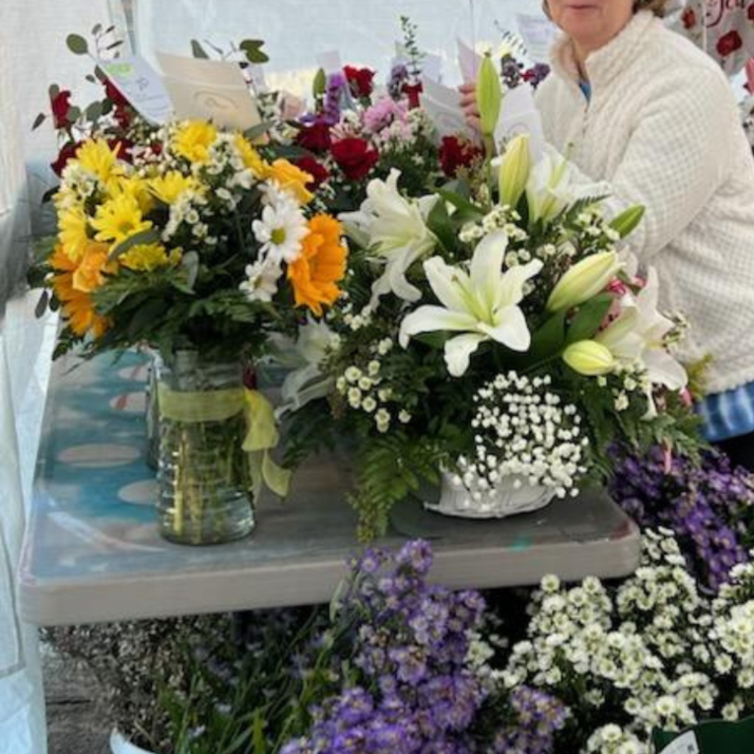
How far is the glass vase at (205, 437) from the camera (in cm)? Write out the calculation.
Opposite edges: (194, 353), (209, 545)
True size ≈ 20.3 cm
Size in pixels = √((209 − 194)² + (545 − 353)²) = 193 px
Focal length ≈ 1360 px
Distance from the camera = focal length × true size / size in pixels = 1360 × 20.3 / 193 = 143.0 cm
